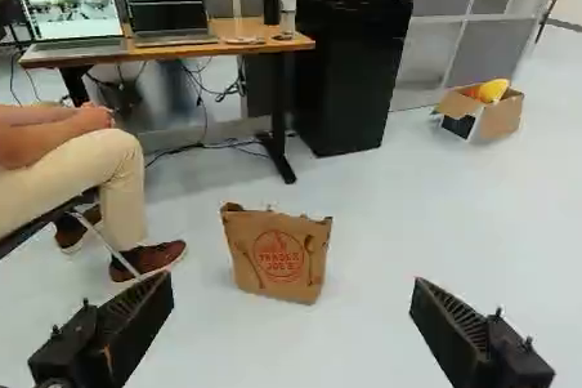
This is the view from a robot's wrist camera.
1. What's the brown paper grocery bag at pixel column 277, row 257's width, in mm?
Around 338 millimeters across.
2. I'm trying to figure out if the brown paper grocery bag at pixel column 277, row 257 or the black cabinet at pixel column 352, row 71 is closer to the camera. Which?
The brown paper grocery bag is the nearer one.
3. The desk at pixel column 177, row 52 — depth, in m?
It's roughly 1.037 meters from the lens.
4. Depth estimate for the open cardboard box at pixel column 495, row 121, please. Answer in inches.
It's roughly 79.3 inches from the lens.
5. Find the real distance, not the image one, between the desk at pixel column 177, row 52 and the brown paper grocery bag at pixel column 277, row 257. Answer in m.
It comes to 0.772 meters.
